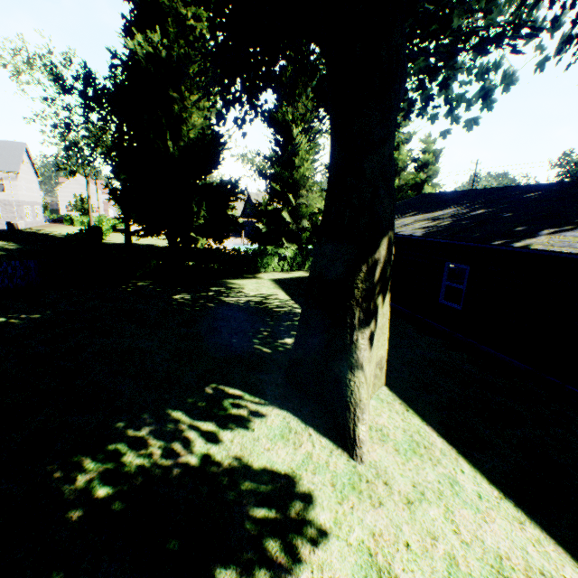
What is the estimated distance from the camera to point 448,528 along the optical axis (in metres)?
3.99

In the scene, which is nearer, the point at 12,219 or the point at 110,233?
the point at 12,219

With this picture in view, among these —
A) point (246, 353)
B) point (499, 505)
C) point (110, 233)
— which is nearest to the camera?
point (499, 505)

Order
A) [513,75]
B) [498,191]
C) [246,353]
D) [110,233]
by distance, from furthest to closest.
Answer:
[110,233]
[498,191]
[513,75]
[246,353]

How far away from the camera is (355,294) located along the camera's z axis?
5773 millimetres

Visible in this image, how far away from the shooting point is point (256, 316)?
11.9 m

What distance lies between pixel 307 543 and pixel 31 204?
5529 cm

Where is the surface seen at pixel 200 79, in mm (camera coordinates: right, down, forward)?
(-3227, -7618, 10484)

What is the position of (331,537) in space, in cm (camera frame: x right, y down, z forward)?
(57, 328, 381)

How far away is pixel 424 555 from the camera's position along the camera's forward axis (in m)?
3.65

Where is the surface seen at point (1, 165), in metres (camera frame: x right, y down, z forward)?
(-36.36, -15.58, 36.53)

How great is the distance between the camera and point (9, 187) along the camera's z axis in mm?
36938

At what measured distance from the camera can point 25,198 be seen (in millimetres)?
39656

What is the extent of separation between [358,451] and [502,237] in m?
6.97

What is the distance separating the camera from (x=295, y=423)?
19.3ft

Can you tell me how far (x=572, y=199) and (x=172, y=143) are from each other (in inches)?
954

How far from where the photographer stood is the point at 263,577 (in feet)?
11.0

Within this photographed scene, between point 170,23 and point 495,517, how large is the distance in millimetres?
27647

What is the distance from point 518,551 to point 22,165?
5670 centimetres

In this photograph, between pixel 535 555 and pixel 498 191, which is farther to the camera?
pixel 498 191

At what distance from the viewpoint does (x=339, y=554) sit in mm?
3629

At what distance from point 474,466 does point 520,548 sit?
1.30m

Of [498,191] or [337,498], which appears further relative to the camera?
[498,191]
